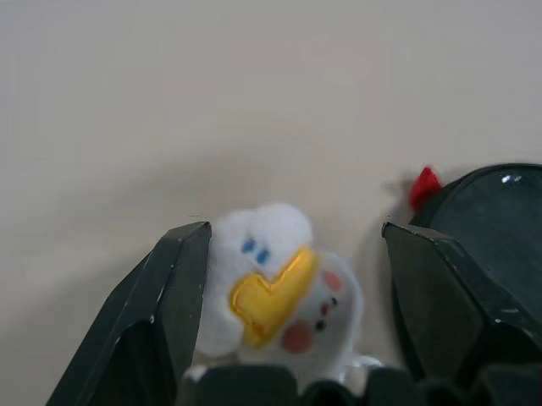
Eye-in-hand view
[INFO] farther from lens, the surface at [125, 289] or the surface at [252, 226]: The surface at [252, 226]
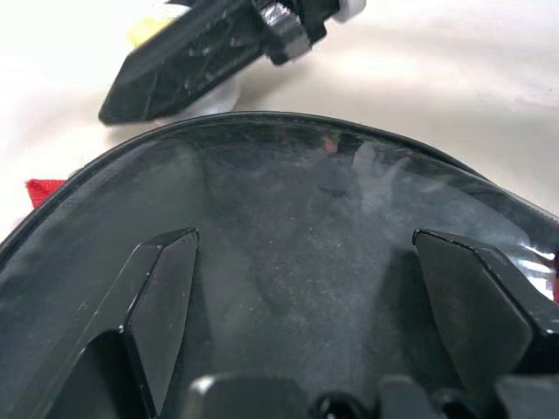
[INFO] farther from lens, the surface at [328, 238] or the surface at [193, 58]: The surface at [193, 58]
